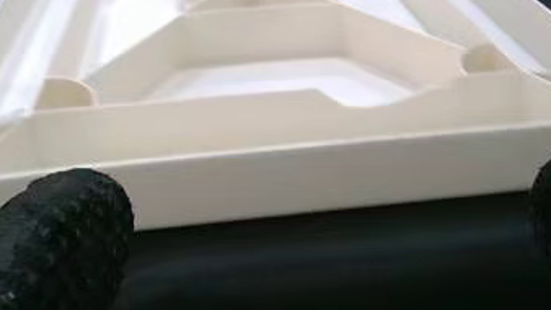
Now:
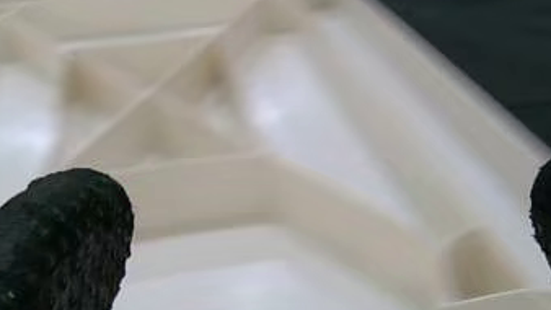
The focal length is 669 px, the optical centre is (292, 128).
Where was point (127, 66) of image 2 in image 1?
out of view
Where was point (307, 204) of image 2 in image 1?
[367, 40]
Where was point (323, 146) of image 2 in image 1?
[381, 15]
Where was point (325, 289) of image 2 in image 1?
[379, 90]
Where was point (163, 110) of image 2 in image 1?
out of view
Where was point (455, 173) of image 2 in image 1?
[483, 30]
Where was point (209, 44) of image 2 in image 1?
out of view
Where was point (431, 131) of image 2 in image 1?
[467, 5]
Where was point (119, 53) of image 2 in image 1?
out of view
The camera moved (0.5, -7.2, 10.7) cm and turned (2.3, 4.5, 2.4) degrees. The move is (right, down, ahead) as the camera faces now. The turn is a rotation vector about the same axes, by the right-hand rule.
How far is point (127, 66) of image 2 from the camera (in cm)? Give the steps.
Same point in image 1: out of view, so can't triangulate
Depth by eye ≈ 42.8 cm
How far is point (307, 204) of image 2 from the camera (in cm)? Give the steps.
Same point in image 1: (367, 40)
Lens distortion: small
Without the rotation = (367, 40) rotated by (-2.3, -4.5, -2.4) degrees = (311, 66)
Disparity in y = 66 − 204 = -138 px
Pixels from centre = 66 − 128 = -62 px
Depth = (focal length × move down − pixels from centre × move ahead) ÷ disparity = (669 × (-7.2) − (-62) × 10.7) ÷ (-138) = (-4816.8 − (-663.4)) ÷ (-138) = -4153.4 ÷ (-138) = 30.1 cm
